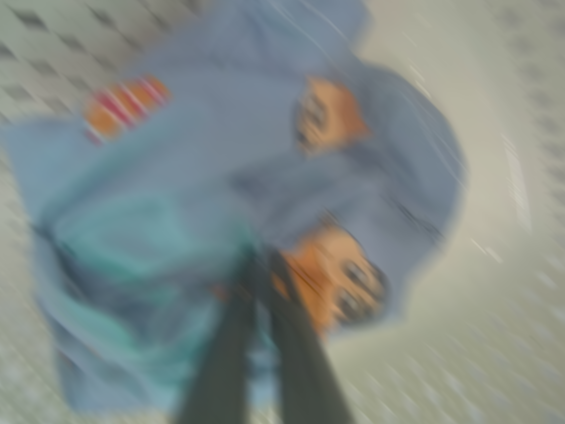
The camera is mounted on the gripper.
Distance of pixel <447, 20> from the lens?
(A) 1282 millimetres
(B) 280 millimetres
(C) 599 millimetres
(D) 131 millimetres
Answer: (D) 131 millimetres
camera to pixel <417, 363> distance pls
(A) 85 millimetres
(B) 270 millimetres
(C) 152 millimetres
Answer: (C) 152 millimetres
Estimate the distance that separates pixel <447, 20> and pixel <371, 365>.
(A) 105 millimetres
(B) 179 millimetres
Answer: (B) 179 millimetres
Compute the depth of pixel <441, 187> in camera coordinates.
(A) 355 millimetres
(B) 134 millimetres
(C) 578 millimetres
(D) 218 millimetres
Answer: (B) 134 millimetres
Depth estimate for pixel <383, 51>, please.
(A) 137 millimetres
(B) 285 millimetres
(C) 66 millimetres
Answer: (A) 137 millimetres
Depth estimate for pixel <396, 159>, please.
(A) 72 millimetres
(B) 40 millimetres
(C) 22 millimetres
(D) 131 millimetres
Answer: (D) 131 millimetres
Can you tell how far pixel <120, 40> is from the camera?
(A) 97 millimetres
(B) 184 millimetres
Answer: (A) 97 millimetres
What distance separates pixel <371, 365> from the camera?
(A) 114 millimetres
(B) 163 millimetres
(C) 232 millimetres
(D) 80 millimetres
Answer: (B) 163 millimetres
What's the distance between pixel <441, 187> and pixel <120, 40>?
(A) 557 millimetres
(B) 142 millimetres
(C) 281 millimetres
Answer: (B) 142 millimetres
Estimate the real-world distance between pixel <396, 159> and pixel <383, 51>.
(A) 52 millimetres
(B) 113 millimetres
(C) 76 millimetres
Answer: (A) 52 millimetres
